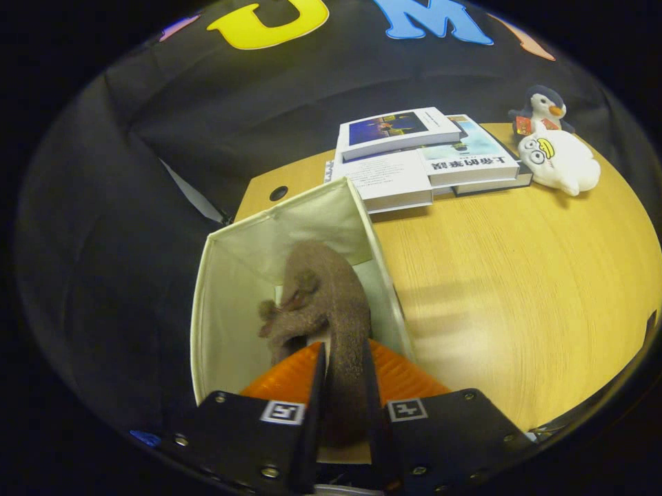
**Question:** what's the real distance the wooden table near <517, 275> to the point at <508, 315>
Answer in a sentence.
**Answer:** The distance separating the wooden table near <517, 275> and the point at <508, 315> is roughly 2.7 inches.

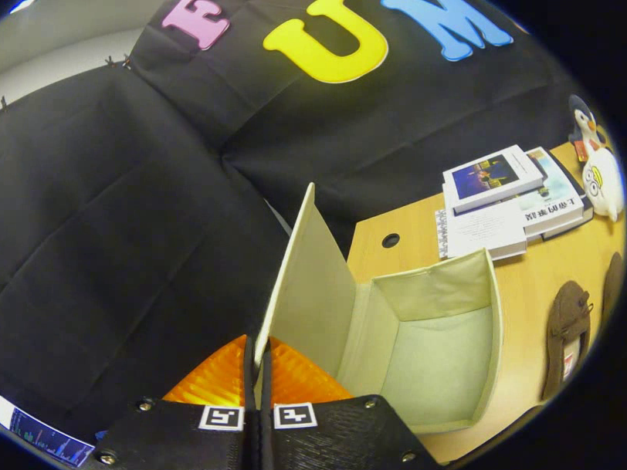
**Question:** what's the real distance the point at <285, 234> to the table near <414, 233>
Answer in a sentence.
**Answer:** The distance separating the point at <285, 234> and the table near <414, 233> is roughly 21.0 inches.

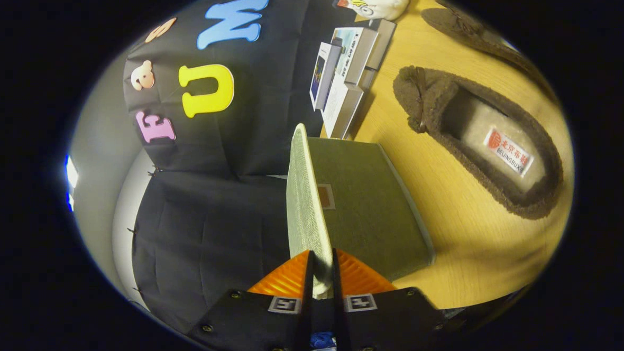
**Question:** what's the real distance the point at <315, 79> to the point at <271, 241>
Answer in a sentence.
**Answer:** The distance separating the point at <315, 79> and the point at <271, 241> is roughly 33.7 inches.

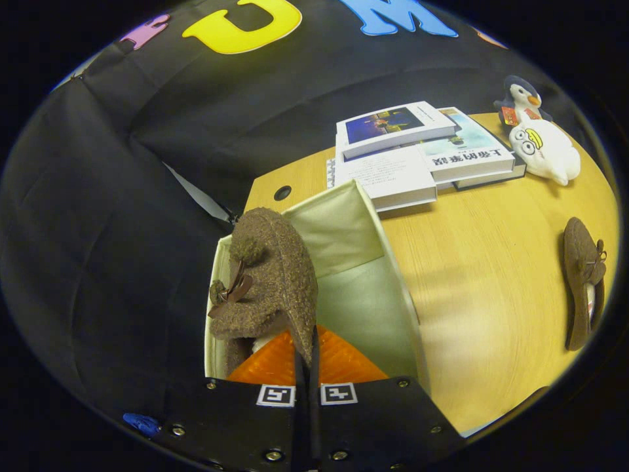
**Question:** what's the real distance the point at <228, 252> to the open storage box near <370, 275>
Answer in a sentence.
**Answer:** The distance separating the point at <228, 252> and the open storage box near <370, 275> is roughly 8.0 inches.

